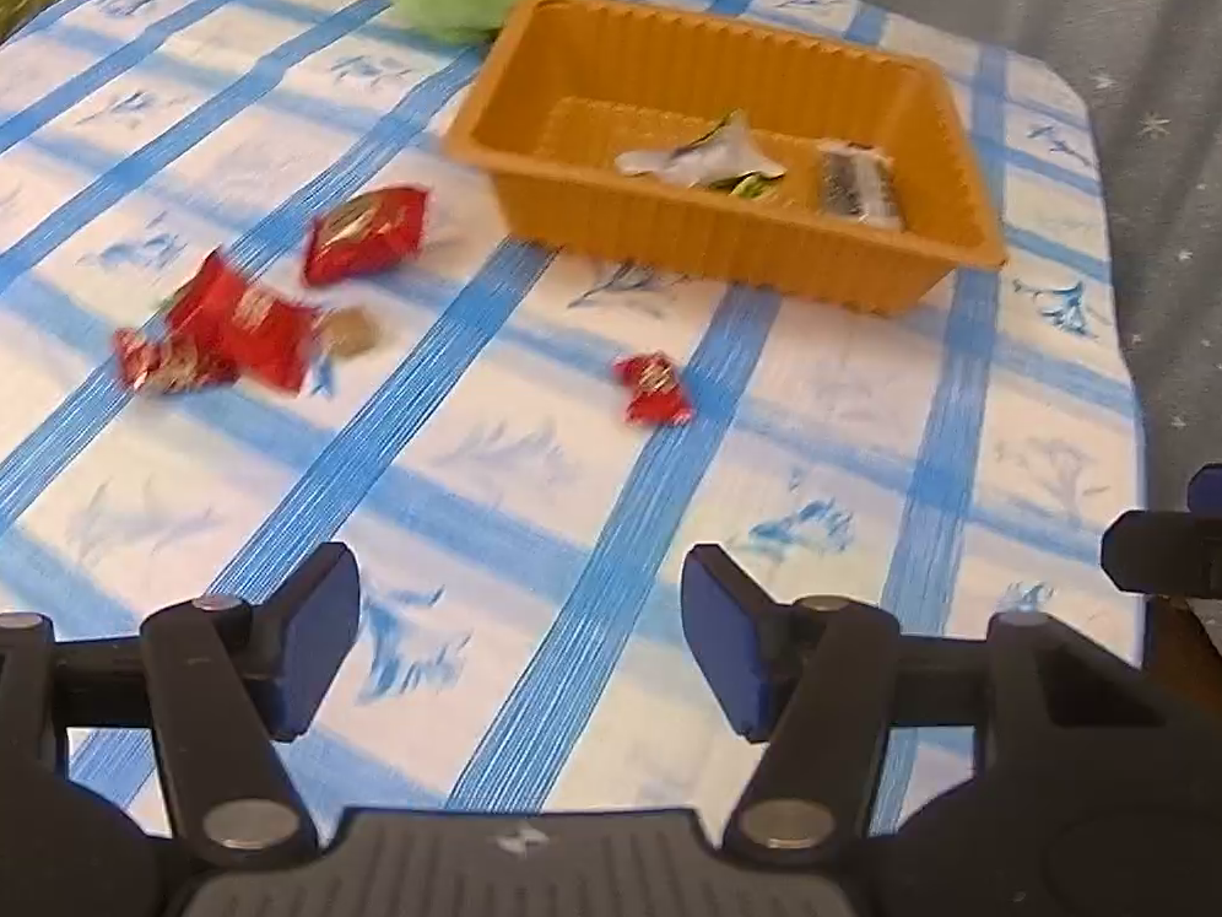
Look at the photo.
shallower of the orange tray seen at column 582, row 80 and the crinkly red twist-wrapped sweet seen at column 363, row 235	crinkly red twist-wrapped sweet
